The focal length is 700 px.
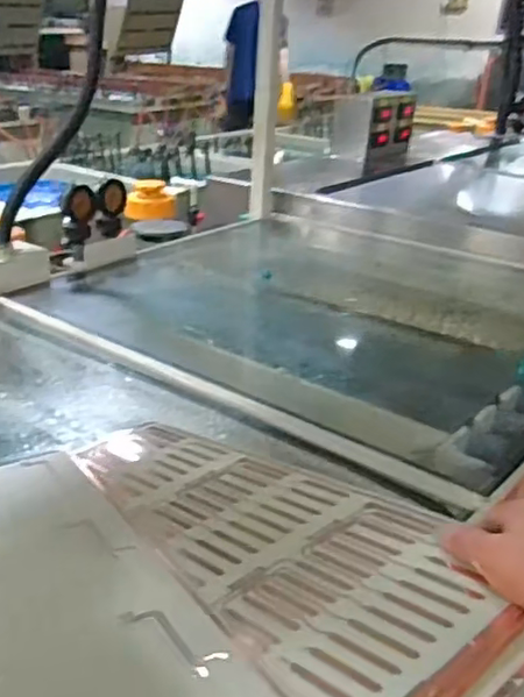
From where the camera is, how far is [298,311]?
138.6 cm

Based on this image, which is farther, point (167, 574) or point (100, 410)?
point (100, 410)

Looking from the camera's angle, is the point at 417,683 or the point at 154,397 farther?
the point at 154,397

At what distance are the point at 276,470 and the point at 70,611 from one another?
261mm

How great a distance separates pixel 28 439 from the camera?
858mm

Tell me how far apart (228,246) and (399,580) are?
1.309 m

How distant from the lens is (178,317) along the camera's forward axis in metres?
1.306

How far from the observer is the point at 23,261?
4.411ft

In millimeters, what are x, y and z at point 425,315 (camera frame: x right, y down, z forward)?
(377, -64, 1739)

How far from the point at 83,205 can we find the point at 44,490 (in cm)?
91.3

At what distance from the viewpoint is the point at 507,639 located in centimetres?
44.5

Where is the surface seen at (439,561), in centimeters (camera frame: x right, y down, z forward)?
(13.0, 16.0, 52.0)

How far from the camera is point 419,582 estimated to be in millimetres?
496

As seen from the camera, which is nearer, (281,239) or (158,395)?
(158,395)

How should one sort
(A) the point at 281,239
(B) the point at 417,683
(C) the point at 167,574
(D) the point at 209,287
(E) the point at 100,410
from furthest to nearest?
(A) the point at 281,239
(D) the point at 209,287
(E) the point at 100,410
(C) the point at 167,574
(B) the point at 417,683

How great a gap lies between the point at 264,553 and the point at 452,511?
0.294 m

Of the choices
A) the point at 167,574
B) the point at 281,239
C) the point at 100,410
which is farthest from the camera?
the point at 281,239

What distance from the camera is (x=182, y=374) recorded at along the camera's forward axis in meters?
1.011

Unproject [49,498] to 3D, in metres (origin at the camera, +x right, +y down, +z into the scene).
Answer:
(-0.209, 0.148, 0.650)

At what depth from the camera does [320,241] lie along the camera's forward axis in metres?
1.979

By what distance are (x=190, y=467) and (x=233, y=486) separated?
0.227 ft

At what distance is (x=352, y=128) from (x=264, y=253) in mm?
713

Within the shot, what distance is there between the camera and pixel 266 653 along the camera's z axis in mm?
430
